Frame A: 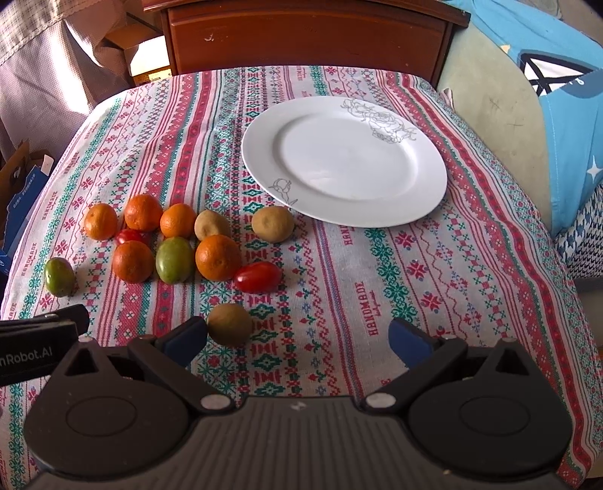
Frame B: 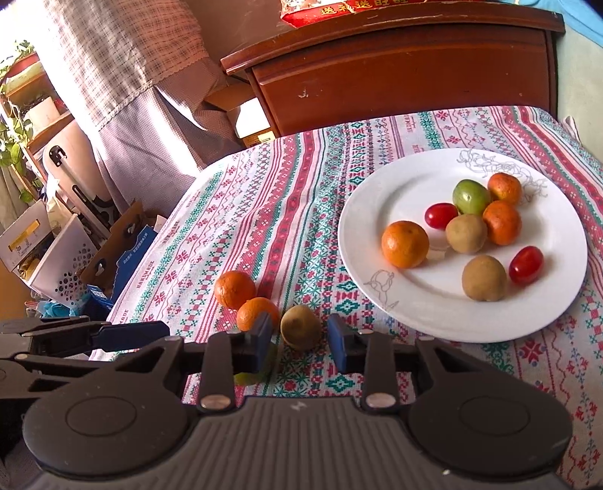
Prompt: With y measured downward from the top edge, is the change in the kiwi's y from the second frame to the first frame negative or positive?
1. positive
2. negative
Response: 2

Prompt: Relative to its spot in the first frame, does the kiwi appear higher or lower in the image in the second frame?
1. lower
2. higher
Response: 1

